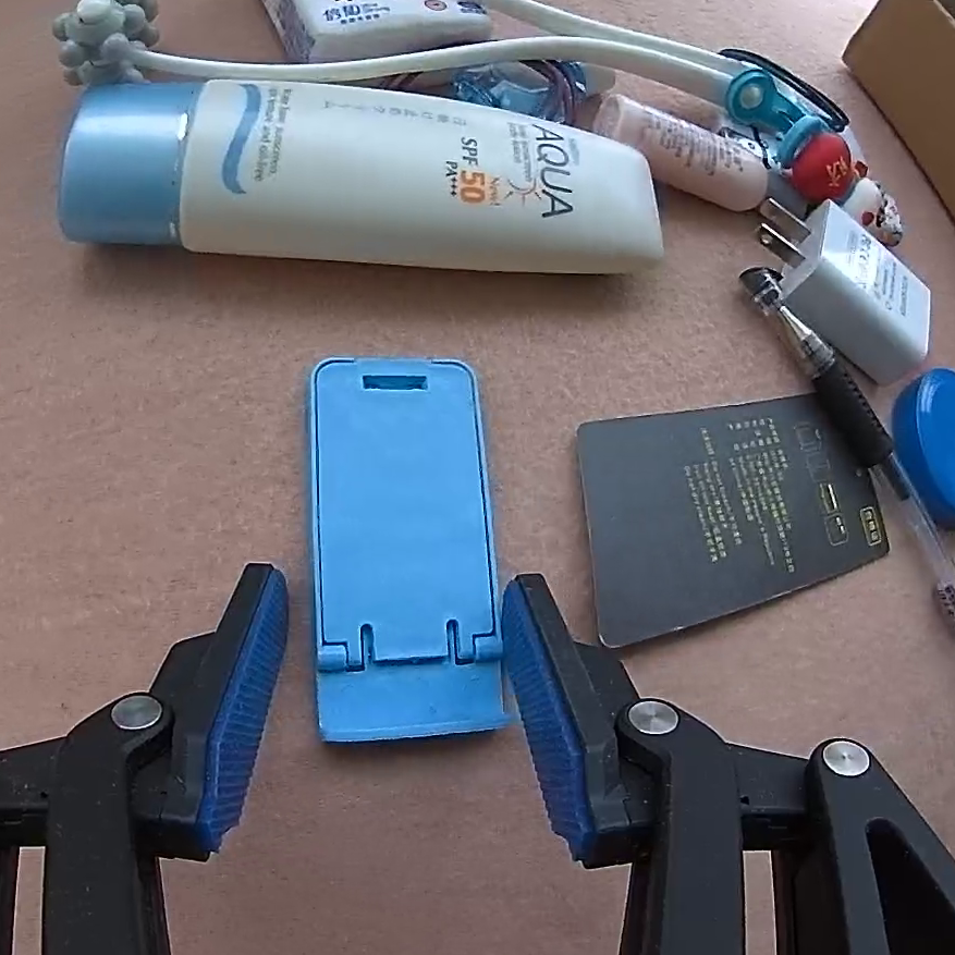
### If the gripper were lined up over the sunscreen tube but meant to reach the massager, which way should it shift in the image, left or right?
left

### In photo terms, if a rope tied to the massager is pulled rightwards, does the massager move away from the centre or toward the centre?
toward the centre

